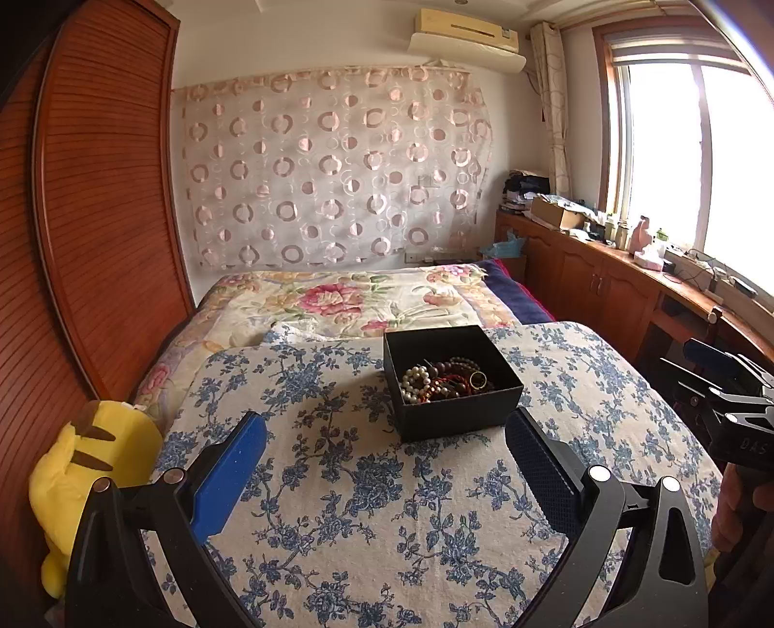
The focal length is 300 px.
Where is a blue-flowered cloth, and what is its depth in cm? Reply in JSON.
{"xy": [338, 507], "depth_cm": 22.5}
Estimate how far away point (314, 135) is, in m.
1.660
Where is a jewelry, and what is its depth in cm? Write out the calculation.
Pixel: (444, 381)
Opposite edges: (399, 386), (483, 372)
Span in pixels = √((483 − 399)² + (386 − 372)²) = 85 px
Actual span ≈ 10.1 cm
Depth = focal length × actual span ÷ span in pixels = 300 × 10.1 ÷ 85 = 35.6 cm
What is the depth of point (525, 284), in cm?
192.0
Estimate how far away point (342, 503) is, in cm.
22.8
